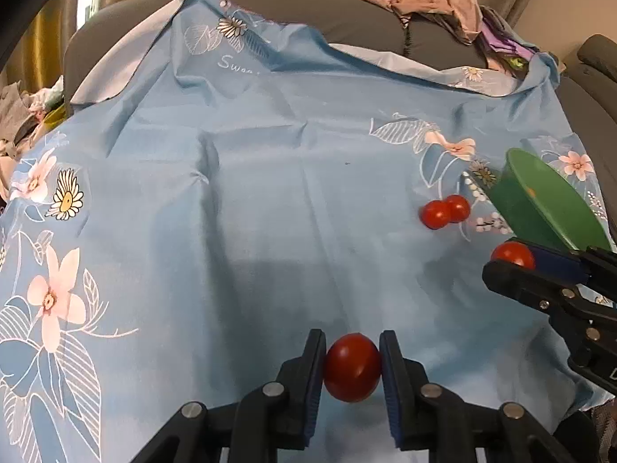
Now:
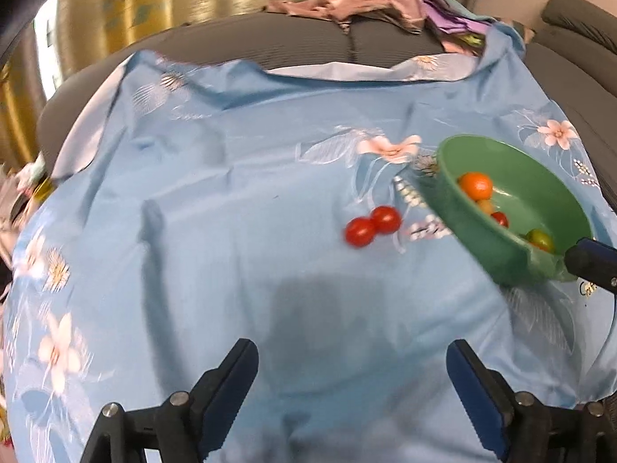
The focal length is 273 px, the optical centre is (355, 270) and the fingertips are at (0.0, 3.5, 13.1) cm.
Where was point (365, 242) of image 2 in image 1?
[440, 225]
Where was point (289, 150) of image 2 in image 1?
[361, 121]
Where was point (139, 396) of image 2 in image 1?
[180, 359]
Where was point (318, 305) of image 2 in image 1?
[397, 276]
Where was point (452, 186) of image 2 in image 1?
[524, 191]
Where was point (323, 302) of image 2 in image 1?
[402, 274]
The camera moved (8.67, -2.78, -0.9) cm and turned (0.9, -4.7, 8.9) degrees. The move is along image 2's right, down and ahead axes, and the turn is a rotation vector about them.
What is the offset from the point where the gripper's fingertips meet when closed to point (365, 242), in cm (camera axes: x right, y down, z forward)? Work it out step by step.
Match in image 1: (440, 225)
Lens distortion: small
With the camera's turn undone = (440, 225) rotated by (-0.9, 4.7, -8.9) degrees = (457, 213)
Parallax in x = 457 - 365 = 92 px
Pixels from centre = 457 - 355 = 102 px
Depth = (focal length * move right - pixels from centre * move ahead) / parallax = (273 * 8.67 - 102 * (-0.9)) / 92 = (2366.91 - (-91.8)) / 92 = 2458.71 / 92 = 26.7 cm
Right of the camera = (x - centre x) * depth / focal length = (365 - 355) * 26.7 / 273 = 1.0 cm
Down from the camera = (y - centre y) * depth / focal length = (242 - 270) * 26.7 / 273 = -2.7 cm
From the fingertips = (right, down, depth) - fingertips = (1.0, -2.7, 26.7) - (0.0, 3.5, 13.1) = (1.0, -6.2, 13.6) cm
Between the fingers? no
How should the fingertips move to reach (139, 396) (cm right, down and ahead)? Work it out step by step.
Match in image 1: (180, 359)
Lens distortion: too large to triangulate
Estimated depth: about 14.1 cm
Right of the camera: about -16.4 cm
Down from the camera: about 9.6 cm
From the fingertips = (right, down, depth) - fingertips = (-16.4, 9.6, 14.1) - (0.0, 3.5, 13.1) = (-16.4, 6.1, 1.0) cm
Between the fingers? no
